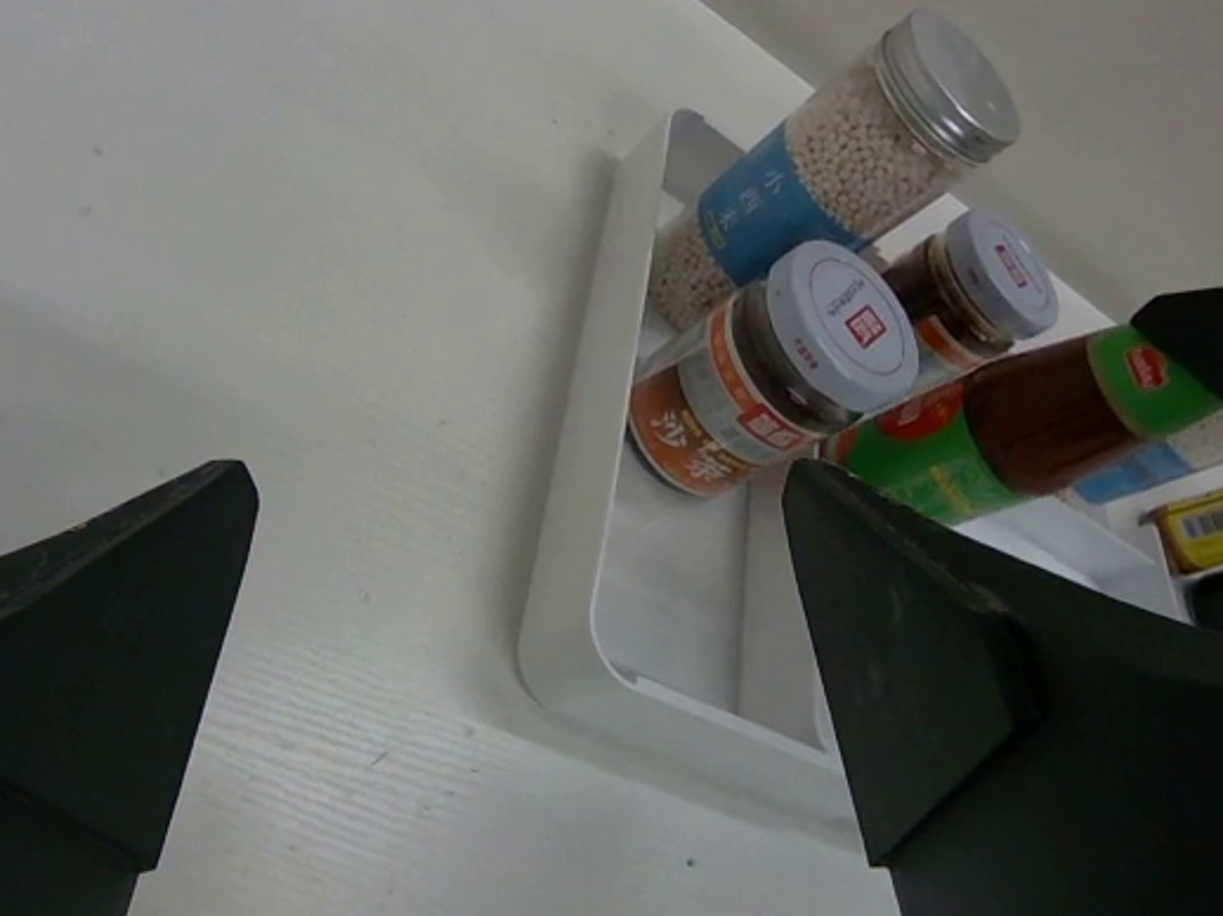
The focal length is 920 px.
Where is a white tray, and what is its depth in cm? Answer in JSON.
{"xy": [664, 636], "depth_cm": 32.4}
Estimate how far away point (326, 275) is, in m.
0.319
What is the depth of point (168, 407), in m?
0.266
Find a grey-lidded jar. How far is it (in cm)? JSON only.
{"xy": [921, 112], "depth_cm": 30.2}
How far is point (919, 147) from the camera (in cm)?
31.0
